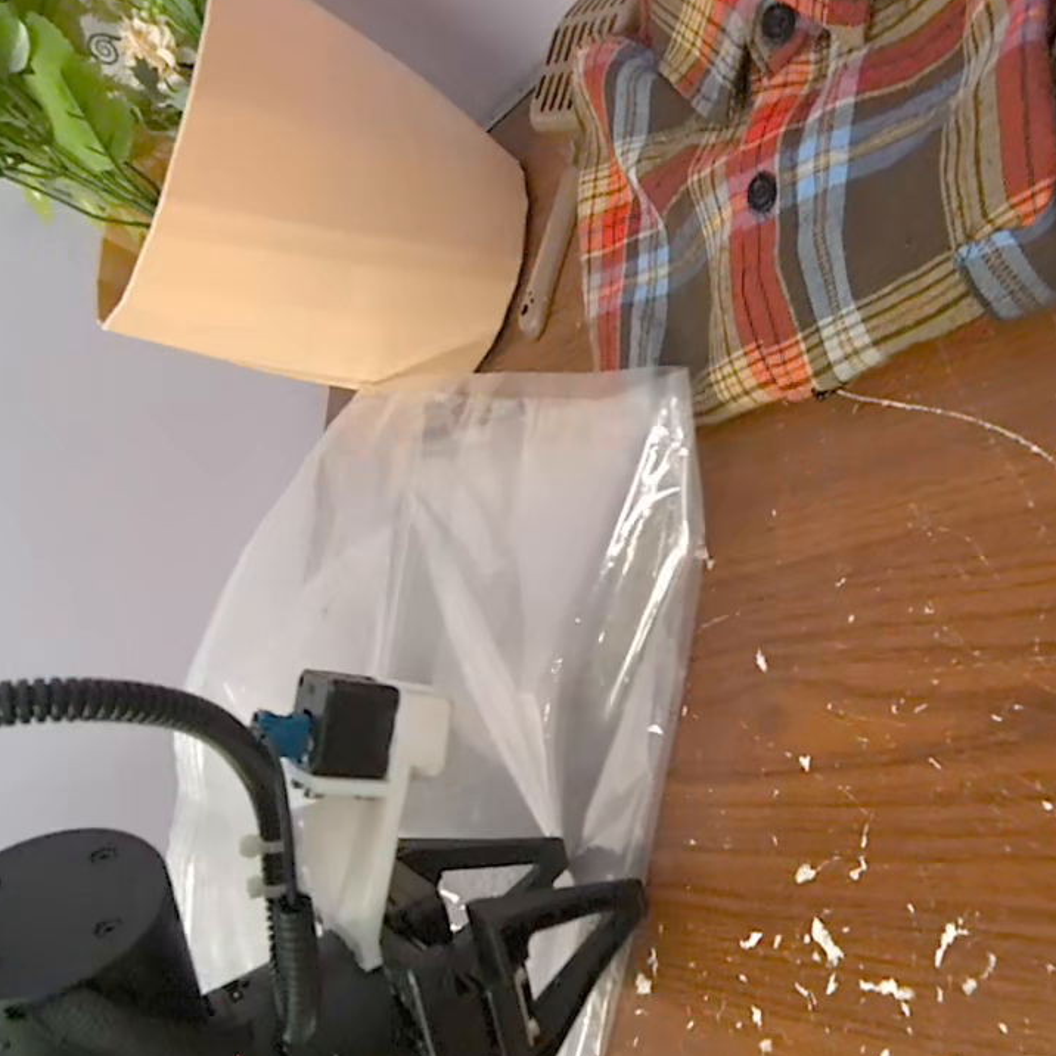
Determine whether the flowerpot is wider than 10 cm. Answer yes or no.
yes
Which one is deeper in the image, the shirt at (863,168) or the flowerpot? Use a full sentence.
Seen from the camera, of the flowerpot and the shirt at (863,168) the further one is the flowerpot.
